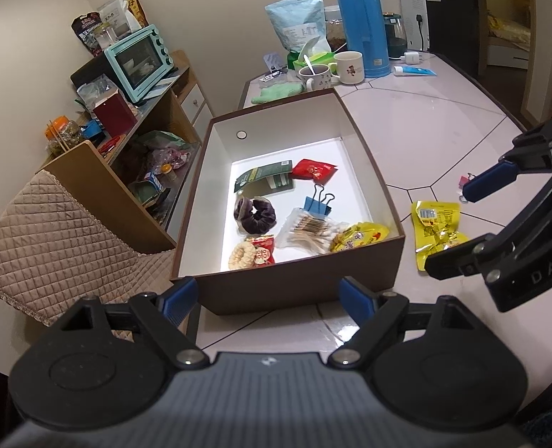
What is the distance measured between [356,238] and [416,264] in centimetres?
10.1

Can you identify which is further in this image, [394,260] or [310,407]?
[394,260]

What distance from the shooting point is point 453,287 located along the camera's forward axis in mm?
285

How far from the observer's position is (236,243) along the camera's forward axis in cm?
42.2

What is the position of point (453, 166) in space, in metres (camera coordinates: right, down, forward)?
(0.323, -0.101, 0.398)

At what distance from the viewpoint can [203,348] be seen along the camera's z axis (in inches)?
12.92

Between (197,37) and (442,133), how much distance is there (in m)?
1.270

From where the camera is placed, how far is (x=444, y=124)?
46.8 cm

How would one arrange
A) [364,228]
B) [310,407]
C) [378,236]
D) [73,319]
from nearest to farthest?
1. [310,407]
2. [73,319]
3. [378,236]
4. [364,228]

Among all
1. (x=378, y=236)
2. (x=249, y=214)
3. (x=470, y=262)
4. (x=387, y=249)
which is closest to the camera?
(x=470, y=262)

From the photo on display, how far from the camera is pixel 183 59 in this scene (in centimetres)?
118.1

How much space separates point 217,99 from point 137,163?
60.6cm

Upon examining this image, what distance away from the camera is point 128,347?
0.188ft

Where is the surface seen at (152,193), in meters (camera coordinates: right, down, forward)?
(-0.505, -0.122, 0.996)

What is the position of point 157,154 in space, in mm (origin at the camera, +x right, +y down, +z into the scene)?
(-551, -321, 1115)

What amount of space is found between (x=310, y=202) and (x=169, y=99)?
1018 millimetres

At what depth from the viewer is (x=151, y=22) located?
38.89 inches

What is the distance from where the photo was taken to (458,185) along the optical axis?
0.372 metres

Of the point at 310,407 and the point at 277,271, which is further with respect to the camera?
the point at 277,271

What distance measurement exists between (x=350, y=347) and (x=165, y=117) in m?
1.335

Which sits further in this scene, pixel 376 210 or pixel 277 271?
pixel 376 210

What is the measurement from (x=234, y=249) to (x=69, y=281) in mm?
621

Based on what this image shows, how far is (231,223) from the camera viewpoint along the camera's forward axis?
1.481 feet
